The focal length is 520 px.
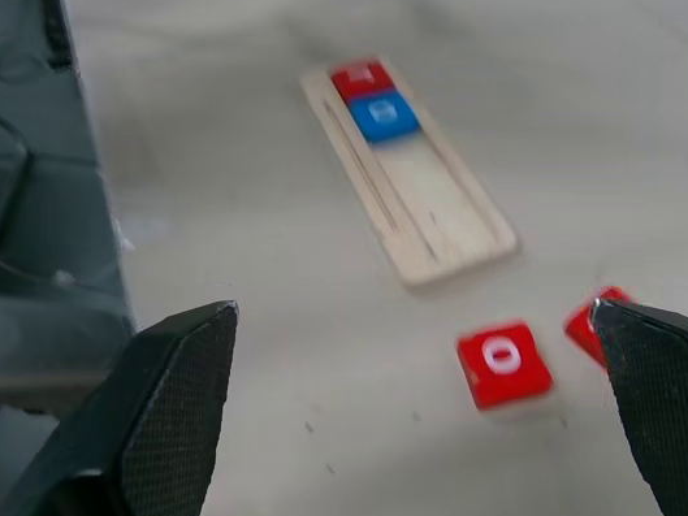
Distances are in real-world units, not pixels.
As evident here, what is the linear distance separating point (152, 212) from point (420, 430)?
0.170m

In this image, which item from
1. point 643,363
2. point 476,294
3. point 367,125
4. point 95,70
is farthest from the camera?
point 95,70

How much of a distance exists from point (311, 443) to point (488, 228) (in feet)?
0.409

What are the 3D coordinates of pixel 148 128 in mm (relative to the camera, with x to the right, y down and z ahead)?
(-112, -75, 300)

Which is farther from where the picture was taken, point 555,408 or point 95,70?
point 95,70

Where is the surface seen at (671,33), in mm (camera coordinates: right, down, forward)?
(204, -140, 310)

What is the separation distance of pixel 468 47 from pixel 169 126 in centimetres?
18.7

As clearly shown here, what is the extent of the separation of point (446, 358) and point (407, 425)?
0.104ft

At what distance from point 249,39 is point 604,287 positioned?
26.7 cm

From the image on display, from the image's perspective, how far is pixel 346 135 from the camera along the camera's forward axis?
11.05 inches

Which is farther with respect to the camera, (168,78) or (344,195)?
(168,78)

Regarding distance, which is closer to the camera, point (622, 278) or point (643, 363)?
point (643, 363)

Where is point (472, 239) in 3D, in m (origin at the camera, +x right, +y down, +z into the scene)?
(0.059, -0.008, 0.235)

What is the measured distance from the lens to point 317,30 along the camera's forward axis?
13.42 inches

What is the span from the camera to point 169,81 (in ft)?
1.062

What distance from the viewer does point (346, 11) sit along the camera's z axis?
352 millimetres

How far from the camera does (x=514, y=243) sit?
0.231 meters

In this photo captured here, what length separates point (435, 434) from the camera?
0.607ft

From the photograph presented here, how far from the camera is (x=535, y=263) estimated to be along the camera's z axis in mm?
224

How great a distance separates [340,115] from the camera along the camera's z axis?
0.945 feet

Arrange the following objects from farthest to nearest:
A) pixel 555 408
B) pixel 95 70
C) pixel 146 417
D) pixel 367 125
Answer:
pixel 95 70, pixel 367 125, pixel 555 408, pixel 146 417

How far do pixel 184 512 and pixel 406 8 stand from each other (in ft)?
1.149

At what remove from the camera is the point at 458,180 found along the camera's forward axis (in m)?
0.256
